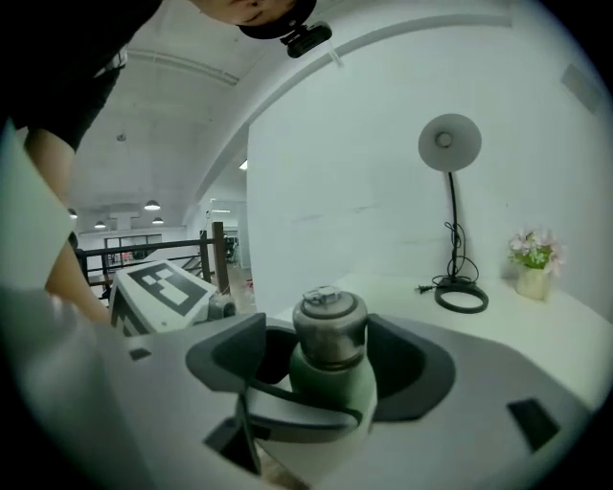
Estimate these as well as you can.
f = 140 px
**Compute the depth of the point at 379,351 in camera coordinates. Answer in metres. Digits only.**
0.066

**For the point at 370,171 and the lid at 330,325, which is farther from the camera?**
point at 370,171

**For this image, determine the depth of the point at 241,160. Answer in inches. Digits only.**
133.9

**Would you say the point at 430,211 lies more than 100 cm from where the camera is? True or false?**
false

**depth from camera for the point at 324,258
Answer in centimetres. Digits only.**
73.8

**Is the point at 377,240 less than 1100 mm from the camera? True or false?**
true

